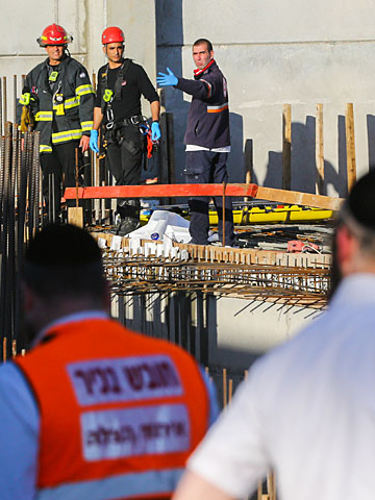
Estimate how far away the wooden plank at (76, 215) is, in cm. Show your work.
Endpoints: (78, 206), (78, 226)
Real span ~ 16.1 cm
Apparent span = 226 - 206 = 20 px
Focal length ~ 2150 px
Depth = focal length * real span / apparent span = 2150 * 16.1 / 20 = 1730.8 cm
